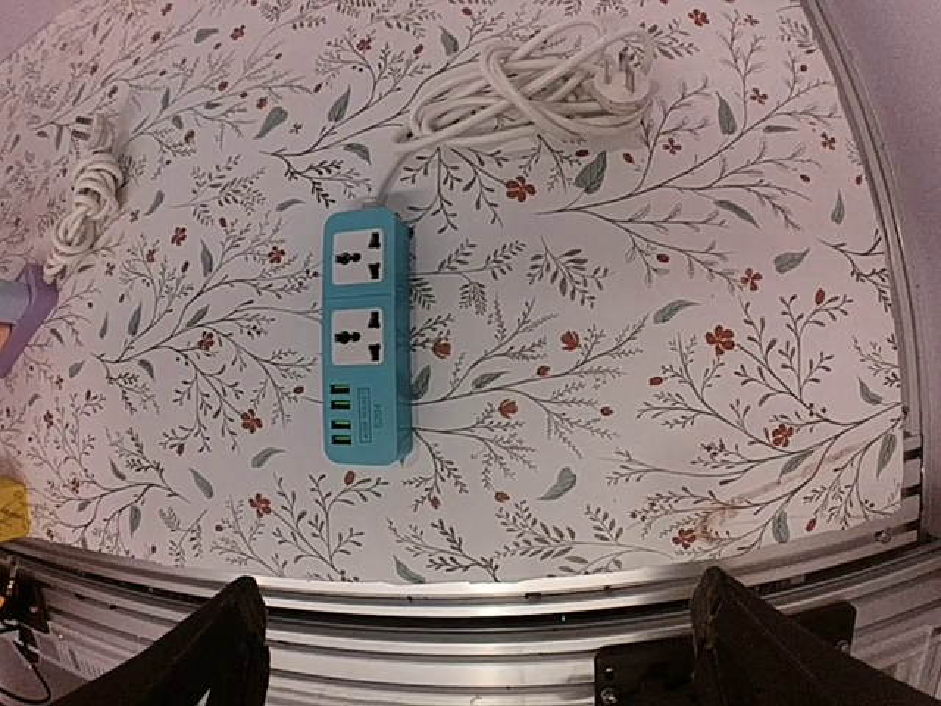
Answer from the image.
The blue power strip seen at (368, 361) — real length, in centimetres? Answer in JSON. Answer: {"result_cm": 15.7}
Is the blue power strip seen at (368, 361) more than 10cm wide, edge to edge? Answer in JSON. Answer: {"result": false}
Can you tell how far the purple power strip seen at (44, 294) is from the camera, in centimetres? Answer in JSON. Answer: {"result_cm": 37.2}
